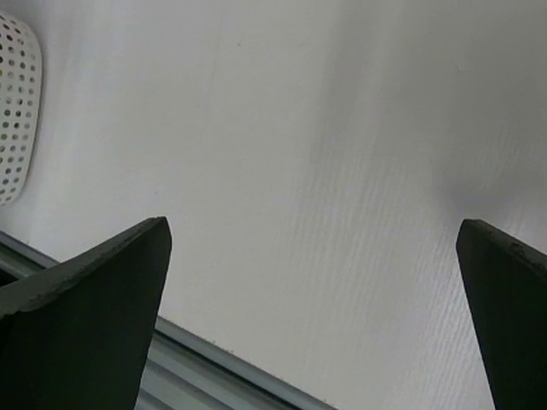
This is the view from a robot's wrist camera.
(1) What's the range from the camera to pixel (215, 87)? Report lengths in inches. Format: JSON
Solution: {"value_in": 16}
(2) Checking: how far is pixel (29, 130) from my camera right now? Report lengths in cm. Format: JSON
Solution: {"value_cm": 51}
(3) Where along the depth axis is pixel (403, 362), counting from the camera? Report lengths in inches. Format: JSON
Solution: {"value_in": 13}
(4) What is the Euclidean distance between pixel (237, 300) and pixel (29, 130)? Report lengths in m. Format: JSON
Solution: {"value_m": 0.27}
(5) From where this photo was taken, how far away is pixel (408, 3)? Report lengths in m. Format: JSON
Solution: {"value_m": 0.32}
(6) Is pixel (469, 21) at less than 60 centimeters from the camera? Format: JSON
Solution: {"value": true}
